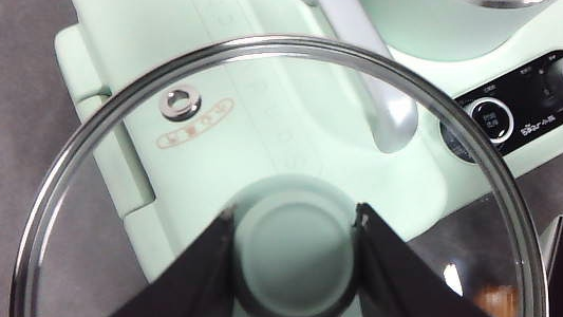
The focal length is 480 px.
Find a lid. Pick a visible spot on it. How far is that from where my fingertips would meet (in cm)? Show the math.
Where the fingertips would meet: pixel (299, 223), depth ≈ 12.3 cm
Lid: pixel (258, 126), depth ≈ 29.6 cm
Forward = object depth − fingertip depth = 29.6 − 12.3 = 17.3 cm
Right of the fingertips ≈ -2.4 cm
Down from the fingertips ≈ -1.9 cm
Distance = √(forward² + right² + down²) = √(17.3² + (-2.4)² + (-1.9)²) = 17.6 cm
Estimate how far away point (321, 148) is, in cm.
29.5
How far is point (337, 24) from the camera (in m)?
0.28
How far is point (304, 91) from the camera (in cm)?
30.5
